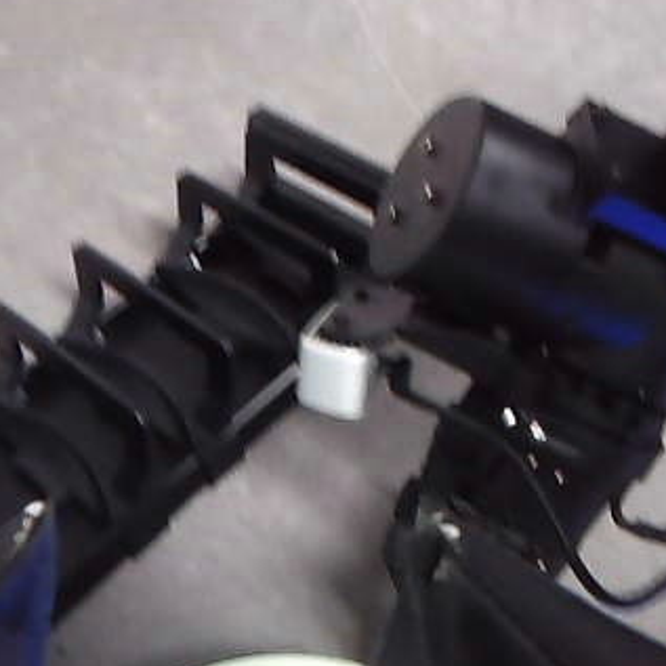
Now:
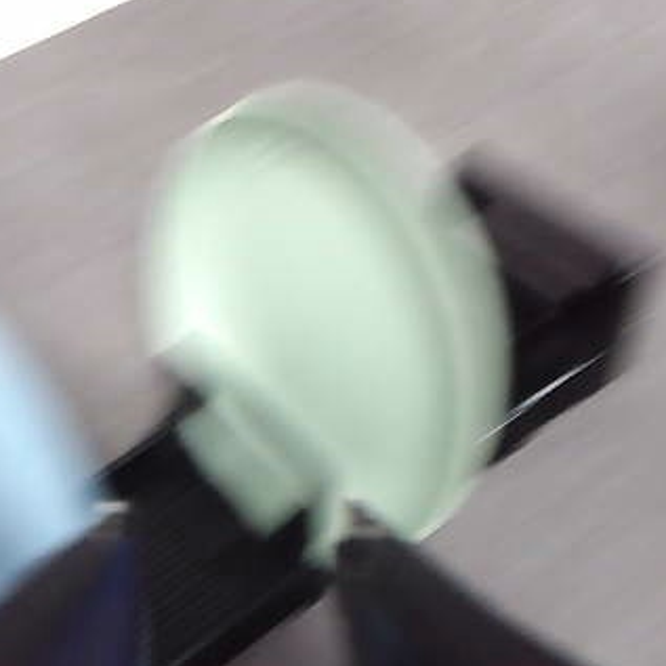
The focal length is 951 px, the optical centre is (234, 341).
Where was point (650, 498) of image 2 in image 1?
hidden
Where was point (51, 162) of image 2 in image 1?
out of view
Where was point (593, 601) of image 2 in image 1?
hidden
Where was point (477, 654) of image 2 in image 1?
on the gripper
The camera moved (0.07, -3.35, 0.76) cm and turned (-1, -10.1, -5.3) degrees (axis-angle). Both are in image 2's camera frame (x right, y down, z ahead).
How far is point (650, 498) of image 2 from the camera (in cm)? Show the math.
In image 1: hidden, so can't triangulate
Depth ≈ 44.5 cm
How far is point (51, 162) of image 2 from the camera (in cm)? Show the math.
In image 1: out of view, so can't triangulate
Depth ≈ 67.4 cm
